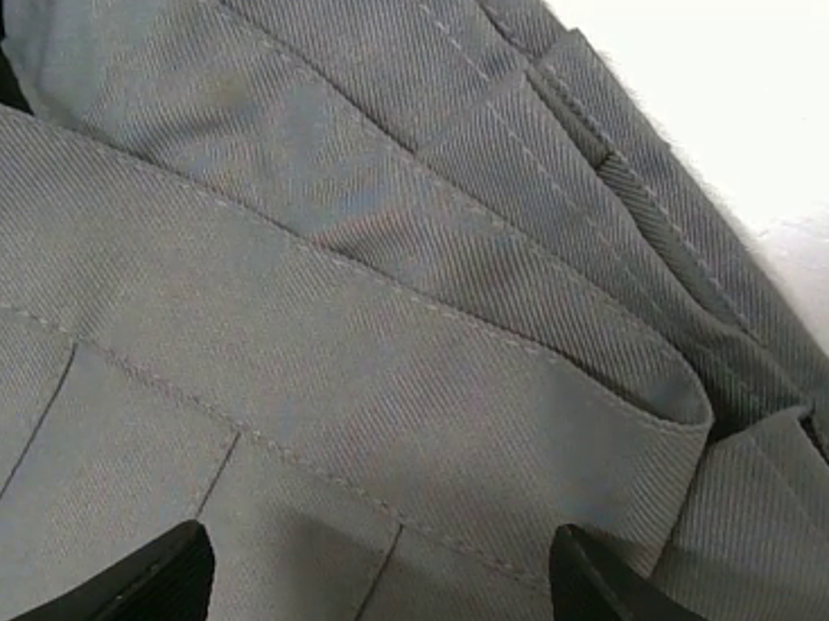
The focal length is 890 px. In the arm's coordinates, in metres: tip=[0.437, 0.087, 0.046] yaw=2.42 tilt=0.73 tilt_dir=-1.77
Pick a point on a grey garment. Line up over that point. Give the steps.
Grey garment: at (335, 272)
Spot straight below the gripper: (406, 520)
Error right in the image ≈ -0.016 m
Error up in the image ≈ 0.044 m
Image right, in the arm's axes = (cos(yaw), sin(yaw)) = (cos(2.42), sin(2.42)) = (-0.751, 0.661)
Image up, in the arm's axes = (-sin(yaw), cos(yaw)) = (-0.661, -0.751)
Move = error right × image right + error up × image up = -0.016 × (-0.751, 0.661) + 0.044 × (-0.661, -0.751) = (-0.017, -0.044) m
Goal = tip + move = (0.437, 0.087) + (-0.017, -0.044) = (0.420, 0.043) m
Length of the move = √((-0.017)² + (-0.044)²) = 0.047 m
Lined up to begin with (within 0.02 m)? 0.047 ≥ 0.02, so no
